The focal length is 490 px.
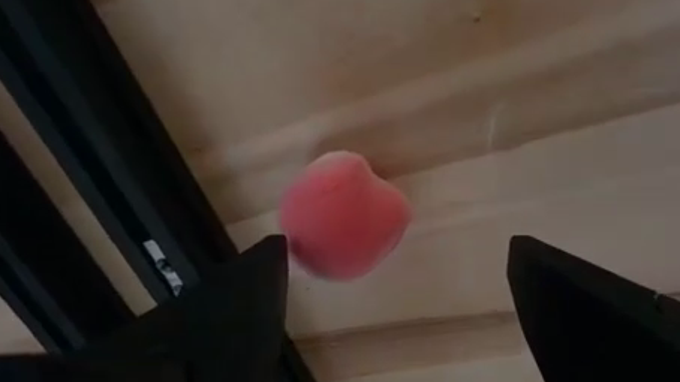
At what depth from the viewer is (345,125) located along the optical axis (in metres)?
0.117

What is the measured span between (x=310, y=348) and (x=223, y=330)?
0.097 metres

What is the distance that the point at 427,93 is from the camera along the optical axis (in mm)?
108

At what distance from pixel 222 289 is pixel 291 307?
78mm

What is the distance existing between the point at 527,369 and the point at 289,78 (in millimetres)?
110

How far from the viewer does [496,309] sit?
0.136m

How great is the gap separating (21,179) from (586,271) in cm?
15.5

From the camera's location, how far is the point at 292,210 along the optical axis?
0.111m

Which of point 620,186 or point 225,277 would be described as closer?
point 225,277

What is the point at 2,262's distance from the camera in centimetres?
14.9

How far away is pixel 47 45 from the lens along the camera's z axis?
4.24 inches

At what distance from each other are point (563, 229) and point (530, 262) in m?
0.031

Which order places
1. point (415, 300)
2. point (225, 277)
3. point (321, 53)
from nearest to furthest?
point (225, 277), point (321, 53), point (415, 300)

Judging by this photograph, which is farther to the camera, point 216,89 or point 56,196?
point 56,196

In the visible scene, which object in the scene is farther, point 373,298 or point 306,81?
point 373,298

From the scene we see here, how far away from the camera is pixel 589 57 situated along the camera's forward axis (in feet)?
0.316

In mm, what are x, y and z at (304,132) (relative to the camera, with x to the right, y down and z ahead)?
(-9, -14, 120)

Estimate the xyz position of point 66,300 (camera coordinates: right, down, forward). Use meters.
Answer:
(-0.086, 0.034, 0.155)

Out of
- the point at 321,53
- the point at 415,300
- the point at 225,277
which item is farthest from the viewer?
the point at 415,300

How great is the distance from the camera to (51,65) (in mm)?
109

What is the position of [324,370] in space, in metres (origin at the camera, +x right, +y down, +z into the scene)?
(-0.005, 0.061, 0.165)

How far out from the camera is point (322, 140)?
120 mm

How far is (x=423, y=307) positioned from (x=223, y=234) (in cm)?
6.2
